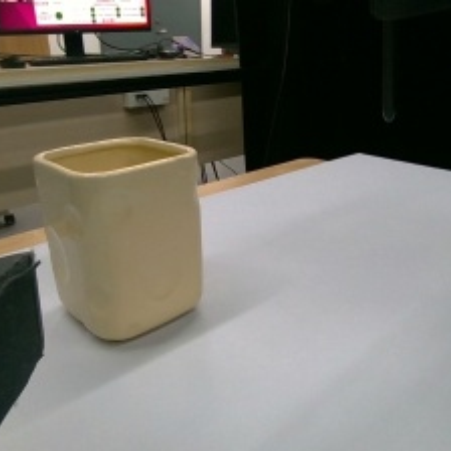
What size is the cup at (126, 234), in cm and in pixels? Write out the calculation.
Physical span ≈ 13.4 cm
Edge pixels: (111, 138), (143, 333)
Span in the image = √((143 - 111)² + (333 - 138)²) = 198 px
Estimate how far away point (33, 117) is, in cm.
135.9
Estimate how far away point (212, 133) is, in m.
1.776
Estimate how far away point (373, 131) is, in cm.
114.4
